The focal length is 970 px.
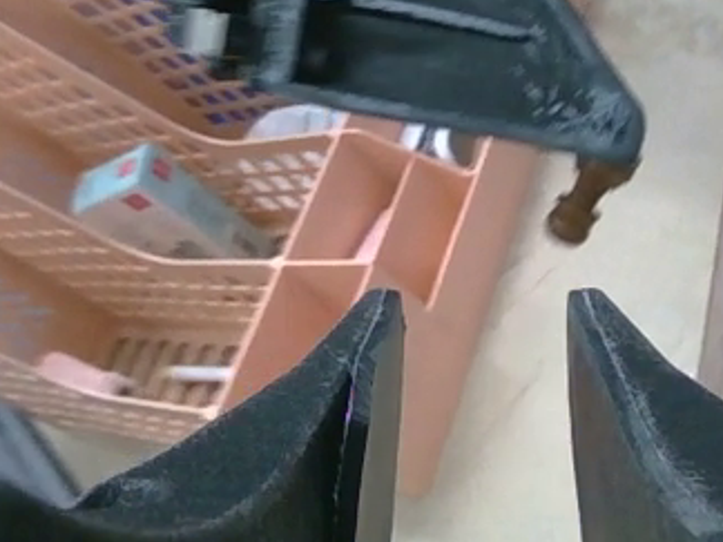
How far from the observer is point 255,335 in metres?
0.476

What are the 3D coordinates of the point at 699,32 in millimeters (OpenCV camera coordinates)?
(187, -132, 511)

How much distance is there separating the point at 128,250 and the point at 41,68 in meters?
0.121

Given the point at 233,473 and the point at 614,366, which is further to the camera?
the point at 614,366

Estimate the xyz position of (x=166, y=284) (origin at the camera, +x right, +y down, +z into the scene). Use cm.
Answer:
(-11.3, 0.7, 59.6)

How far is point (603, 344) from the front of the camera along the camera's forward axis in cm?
11.3

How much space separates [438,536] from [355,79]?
0.986 ft

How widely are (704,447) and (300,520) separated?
3.5 cm

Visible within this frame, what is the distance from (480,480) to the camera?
0.458m

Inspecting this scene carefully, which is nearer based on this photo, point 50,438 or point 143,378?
point 143,378

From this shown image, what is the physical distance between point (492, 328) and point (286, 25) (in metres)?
0.321

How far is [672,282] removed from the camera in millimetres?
443

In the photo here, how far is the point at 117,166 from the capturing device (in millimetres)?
588

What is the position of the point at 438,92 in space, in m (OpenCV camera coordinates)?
(0.017, -0.039, 0.209)

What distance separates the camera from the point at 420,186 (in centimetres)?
51.1

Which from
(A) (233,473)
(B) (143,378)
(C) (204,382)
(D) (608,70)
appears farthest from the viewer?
(B) (143,378)

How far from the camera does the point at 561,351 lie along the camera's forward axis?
0.465 metres

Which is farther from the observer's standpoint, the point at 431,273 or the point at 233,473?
the point at 431,273

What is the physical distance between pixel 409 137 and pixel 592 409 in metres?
0.447

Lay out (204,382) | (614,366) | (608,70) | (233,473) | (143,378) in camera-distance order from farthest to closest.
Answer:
(143,378), (204,382), (608,70), (614,366), (233,473)

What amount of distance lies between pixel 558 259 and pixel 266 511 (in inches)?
17.28

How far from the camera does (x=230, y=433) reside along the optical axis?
9.2 centimetres

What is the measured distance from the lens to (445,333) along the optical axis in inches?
19.11
